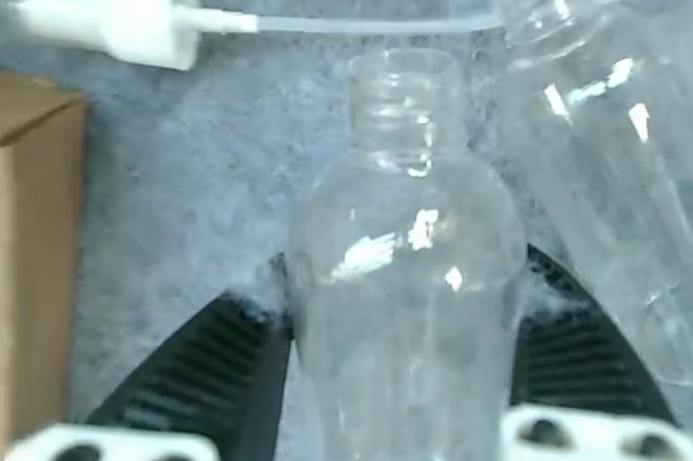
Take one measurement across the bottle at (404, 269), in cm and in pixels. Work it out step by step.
True span ≈ 4.7 cm
Endpoints: (289, 269), (523, 269)
Apparent span = 523 − 289 = 234 px
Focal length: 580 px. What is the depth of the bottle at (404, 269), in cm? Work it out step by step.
Depth = focal length × true span ÷ apparent span = 580 × 4.7 ÷ 234 = 11.6 cm
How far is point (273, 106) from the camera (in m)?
0.16
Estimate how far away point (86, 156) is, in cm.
17.0
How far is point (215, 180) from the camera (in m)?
0.17
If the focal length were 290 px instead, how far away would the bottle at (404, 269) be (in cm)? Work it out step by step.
Depth = focal length × true span ÷ apparent span = 290 × 4.7 ÷ 234 = 5.8 cm
